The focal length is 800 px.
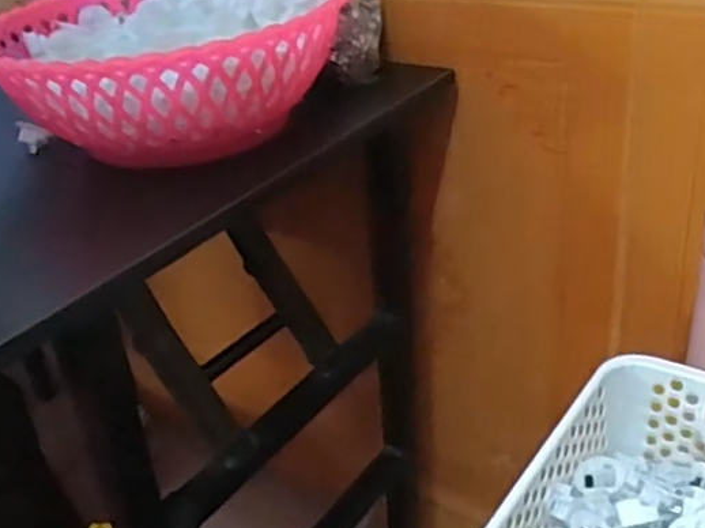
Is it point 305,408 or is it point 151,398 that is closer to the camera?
point 151,398

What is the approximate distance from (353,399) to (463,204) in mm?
334

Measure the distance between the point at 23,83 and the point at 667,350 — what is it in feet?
2.012

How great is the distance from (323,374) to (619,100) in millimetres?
363

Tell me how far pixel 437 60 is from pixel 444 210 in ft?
0.542

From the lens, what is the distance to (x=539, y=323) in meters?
0.862

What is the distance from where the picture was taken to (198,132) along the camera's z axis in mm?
588

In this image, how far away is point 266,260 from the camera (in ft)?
2.410

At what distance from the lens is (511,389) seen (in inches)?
36.21

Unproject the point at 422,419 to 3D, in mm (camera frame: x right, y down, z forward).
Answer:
(87, 195, 1002)

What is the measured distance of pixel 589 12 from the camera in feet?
2.186

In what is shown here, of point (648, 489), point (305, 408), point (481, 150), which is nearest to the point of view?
point (648, 489)

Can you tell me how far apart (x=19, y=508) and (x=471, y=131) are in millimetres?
673

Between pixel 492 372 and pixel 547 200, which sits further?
pixel 492 372

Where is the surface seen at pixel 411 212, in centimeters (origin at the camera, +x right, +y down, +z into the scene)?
(6.0, -5.2, 80.7)

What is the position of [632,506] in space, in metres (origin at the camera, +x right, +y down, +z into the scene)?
(0.166, 0.144, 0.478)

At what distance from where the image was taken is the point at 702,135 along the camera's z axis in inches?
26.13

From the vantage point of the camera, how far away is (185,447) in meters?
0.638

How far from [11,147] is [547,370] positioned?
635 millimetres

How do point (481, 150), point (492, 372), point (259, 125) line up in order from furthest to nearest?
point (492, 372) → point (481, 150) → point (259, 125)

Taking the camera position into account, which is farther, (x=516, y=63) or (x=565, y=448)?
(x=516, y=63)

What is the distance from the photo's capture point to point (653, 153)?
0.695 meters

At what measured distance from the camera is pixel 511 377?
35.98 inches
